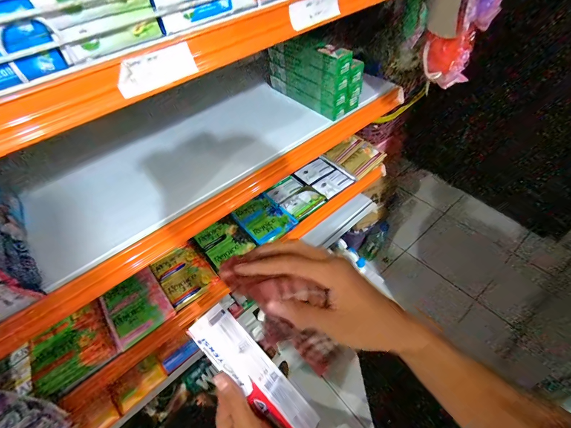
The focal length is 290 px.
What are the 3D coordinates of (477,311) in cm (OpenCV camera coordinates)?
(66.4, 33.9, 100.3)

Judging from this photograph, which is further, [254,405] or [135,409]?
[135,409]

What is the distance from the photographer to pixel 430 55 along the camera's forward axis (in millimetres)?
440

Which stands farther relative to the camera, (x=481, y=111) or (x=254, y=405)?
(x=481, y=111)

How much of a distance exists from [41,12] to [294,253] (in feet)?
0.904

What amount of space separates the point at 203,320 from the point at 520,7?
0.524 metres

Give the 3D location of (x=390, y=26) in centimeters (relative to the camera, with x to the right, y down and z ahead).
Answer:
(22.3, -39.9, 61.5)

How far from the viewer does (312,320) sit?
0.874ft

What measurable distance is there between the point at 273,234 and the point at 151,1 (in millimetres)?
415

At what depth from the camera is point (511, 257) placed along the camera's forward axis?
2.864ft

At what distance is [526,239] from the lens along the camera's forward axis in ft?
2.633

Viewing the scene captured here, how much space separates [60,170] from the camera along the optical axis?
1.357 ft

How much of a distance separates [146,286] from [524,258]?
1008 mm

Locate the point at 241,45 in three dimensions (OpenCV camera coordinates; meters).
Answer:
(-0.050, -0.190, 0.326)

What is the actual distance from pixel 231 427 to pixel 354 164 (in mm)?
558

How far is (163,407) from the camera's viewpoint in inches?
27.35

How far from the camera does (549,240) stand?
2.458ft

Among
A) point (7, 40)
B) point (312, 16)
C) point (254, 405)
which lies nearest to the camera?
point (7, 40)

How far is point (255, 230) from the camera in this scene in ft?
1.954

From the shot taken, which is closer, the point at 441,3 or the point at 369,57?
the point at 441,3

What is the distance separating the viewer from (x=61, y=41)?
23.1cm

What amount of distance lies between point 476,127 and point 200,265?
645mm

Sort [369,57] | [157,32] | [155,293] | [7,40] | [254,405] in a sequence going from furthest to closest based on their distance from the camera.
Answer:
[369,57] > [155,293] > [254,405] > [157,32] > [7,40]
